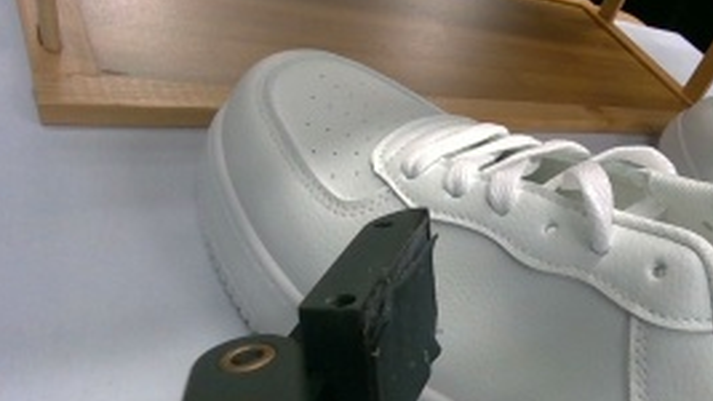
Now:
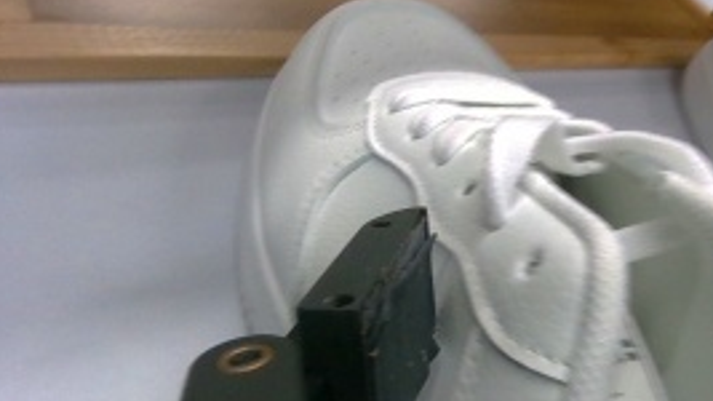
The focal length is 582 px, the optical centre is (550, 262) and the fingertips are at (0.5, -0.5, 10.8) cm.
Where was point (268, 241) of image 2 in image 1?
[283, 266]
